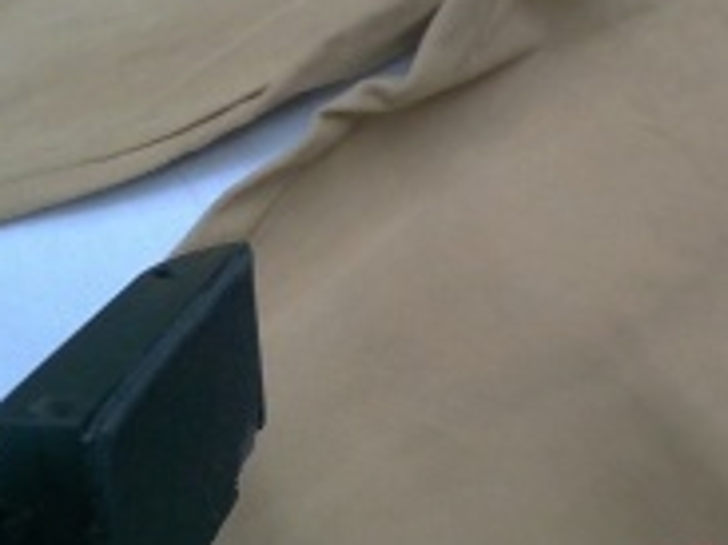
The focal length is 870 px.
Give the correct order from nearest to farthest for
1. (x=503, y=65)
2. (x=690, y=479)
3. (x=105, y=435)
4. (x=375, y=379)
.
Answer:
(x=105, y=435)
(x=690, y=479)
(x=375, y=379)
(x=503, y=65)

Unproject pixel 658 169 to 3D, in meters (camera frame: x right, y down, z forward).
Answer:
(0.057, -0.020, 0.162)

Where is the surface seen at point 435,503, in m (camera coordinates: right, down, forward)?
(0.012, 0.038, 0.145)

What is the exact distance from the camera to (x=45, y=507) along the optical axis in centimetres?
7.1

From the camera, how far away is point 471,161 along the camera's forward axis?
172mm

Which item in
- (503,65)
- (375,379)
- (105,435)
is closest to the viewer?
(105,435)

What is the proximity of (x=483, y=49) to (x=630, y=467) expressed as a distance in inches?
3.36

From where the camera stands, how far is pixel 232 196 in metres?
0.167

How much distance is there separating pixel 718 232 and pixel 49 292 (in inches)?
5.29

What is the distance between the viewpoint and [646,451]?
0.141m

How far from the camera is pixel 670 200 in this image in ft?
0.520

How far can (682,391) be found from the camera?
143 mm

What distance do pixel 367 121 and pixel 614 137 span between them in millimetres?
50

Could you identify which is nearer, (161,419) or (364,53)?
(161,419)

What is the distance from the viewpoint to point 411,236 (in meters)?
0.168

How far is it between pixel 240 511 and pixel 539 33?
111 millimetres

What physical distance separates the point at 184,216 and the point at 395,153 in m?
0.047

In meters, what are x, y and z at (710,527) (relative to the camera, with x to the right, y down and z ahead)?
(0.055, 0.041, 0.133)

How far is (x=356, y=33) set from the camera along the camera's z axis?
17.8 centimetres

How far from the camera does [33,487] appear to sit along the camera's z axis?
0.231 feet

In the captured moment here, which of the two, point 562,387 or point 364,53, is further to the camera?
point 364,53

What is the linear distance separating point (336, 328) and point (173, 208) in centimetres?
5.1

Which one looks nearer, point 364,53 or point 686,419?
point 686,419
